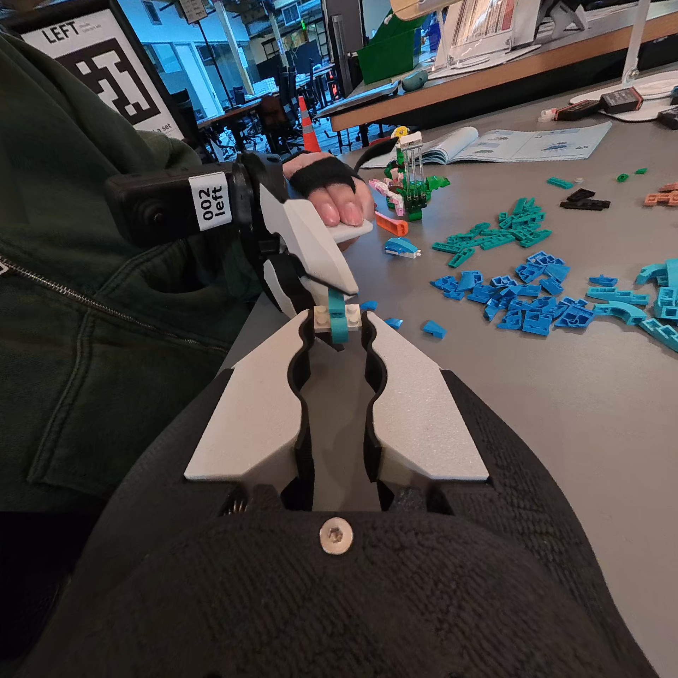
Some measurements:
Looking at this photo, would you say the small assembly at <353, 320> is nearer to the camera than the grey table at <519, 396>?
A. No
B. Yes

B.

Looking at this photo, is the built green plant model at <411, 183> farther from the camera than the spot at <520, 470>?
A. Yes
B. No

A.

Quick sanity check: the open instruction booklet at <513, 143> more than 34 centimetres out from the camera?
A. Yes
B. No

A.

